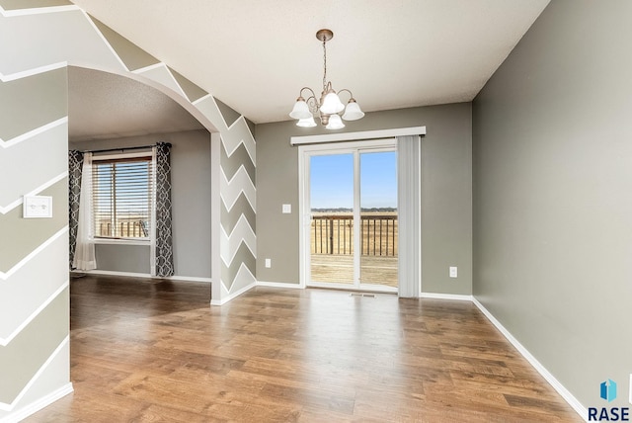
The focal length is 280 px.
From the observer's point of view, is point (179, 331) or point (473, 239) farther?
point (473, 239)

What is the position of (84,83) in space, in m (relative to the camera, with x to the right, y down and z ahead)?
(-2.35, -1.30, 2.85)

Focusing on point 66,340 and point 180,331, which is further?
point 180,331

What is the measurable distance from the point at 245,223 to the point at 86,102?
235 centimetres

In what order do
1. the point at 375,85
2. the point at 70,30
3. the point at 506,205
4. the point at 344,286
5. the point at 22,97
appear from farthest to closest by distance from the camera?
the point at 344,286
the point at 375,85
the point at 506,205
the point at 70,30
the point at 22,97

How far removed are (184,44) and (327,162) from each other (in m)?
2.25

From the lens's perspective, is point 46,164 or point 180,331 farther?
point 180,331

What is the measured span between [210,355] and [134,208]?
372cm

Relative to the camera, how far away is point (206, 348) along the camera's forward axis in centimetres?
223

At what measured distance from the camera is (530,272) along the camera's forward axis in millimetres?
2000

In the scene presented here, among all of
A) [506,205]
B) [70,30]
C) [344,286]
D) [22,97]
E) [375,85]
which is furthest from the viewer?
[344,286]

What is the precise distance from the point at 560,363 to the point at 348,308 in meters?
1.84

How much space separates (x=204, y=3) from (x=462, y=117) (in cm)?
297

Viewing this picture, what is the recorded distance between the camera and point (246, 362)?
2.02 m

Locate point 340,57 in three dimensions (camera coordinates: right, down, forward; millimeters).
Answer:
(207, -1317, 2400)

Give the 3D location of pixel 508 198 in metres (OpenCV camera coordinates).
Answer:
(1.62, -0.11, 2.36)

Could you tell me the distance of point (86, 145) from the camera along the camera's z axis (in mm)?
5031

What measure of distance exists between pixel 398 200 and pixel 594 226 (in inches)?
87.0

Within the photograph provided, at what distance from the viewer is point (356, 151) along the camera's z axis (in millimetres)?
3848

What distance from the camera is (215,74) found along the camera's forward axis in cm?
270

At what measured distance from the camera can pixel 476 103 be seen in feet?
10.5

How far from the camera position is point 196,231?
4527mm

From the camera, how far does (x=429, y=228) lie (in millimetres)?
3512
